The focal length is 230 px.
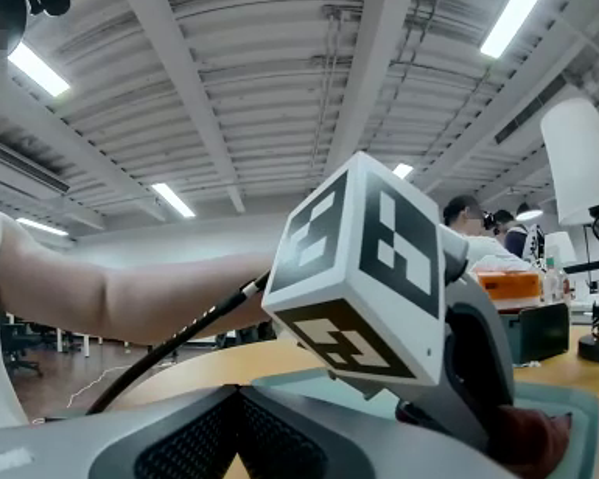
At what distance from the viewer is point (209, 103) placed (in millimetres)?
2173

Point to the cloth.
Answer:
(534,447)

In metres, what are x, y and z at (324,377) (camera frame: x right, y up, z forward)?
(0.045, -0.207, 0.326)

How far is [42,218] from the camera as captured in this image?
10.569 feet

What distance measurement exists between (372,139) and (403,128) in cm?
44.7

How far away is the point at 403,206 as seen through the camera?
106mm

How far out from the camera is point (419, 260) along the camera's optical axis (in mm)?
97

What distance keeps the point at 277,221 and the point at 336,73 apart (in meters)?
2.80

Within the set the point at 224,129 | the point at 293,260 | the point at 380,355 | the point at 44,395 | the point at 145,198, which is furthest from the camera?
the point at 145,198

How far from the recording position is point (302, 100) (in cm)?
257.0

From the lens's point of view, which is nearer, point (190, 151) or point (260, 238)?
point (190, 151)

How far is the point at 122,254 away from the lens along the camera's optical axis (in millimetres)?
4034

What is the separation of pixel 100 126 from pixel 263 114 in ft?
6.54

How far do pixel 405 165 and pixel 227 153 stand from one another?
7.673ft

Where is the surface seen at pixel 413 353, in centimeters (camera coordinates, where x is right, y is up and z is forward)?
(4.2, -3.8, 7.6)

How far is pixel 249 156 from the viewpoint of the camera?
3416 millimetres

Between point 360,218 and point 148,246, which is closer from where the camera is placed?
point 360,218

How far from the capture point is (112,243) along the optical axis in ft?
13.31
